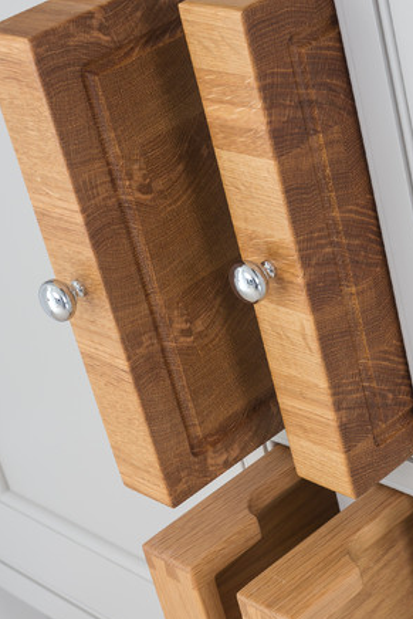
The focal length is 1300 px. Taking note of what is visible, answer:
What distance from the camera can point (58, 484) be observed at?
1155mm

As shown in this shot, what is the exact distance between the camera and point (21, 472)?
1207 mm

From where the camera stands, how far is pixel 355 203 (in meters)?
0.64

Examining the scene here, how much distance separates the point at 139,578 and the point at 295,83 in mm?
617

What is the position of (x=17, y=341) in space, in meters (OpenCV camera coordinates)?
(-0.16, 0.03, 1.09)

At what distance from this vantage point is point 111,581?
45.3 inches

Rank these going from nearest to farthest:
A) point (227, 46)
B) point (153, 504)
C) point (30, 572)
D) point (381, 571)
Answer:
point (227, 46)
point (381, 571)
point (153, 504)
point (30, 572)

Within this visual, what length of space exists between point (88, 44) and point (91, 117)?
0.03 meters

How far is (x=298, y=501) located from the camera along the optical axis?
0.77m

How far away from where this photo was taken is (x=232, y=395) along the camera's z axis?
29.0 inches

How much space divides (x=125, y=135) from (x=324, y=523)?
0.28 m

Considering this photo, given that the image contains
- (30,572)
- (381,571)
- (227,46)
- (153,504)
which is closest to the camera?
(227,46)

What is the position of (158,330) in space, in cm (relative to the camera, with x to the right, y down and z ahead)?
(-3, 1, 69)

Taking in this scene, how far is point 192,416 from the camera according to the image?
2.35 ft

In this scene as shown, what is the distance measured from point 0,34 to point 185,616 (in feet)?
1.10

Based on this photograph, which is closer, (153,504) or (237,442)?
(237,442)

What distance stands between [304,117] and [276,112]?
0.02m

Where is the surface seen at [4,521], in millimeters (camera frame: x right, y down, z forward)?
(-195, 206, 1275)

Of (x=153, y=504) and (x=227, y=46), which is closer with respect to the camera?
(x=227, y=46)

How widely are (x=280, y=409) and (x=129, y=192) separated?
0.16 m

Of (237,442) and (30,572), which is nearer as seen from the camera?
(237,442)

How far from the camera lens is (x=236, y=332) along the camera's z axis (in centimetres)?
73

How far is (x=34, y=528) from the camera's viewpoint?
1.23 m
